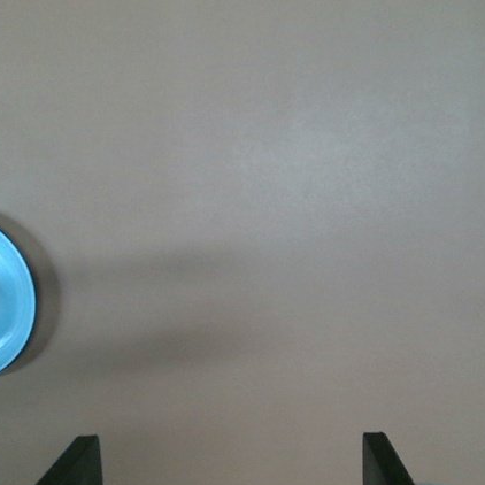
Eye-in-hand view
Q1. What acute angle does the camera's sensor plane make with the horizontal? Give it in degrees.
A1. 5 deg

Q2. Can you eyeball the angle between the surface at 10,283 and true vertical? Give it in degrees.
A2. 84 deg

